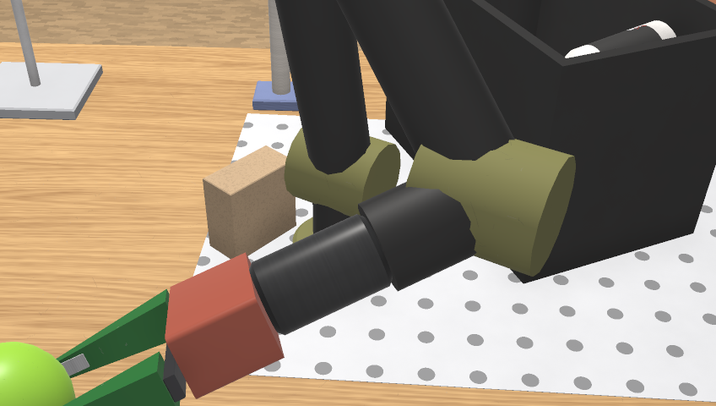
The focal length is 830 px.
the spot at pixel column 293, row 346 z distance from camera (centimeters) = 69.0
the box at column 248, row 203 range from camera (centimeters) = 75.2
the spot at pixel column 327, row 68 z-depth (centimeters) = 59.3
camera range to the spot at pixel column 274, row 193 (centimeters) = 77.5
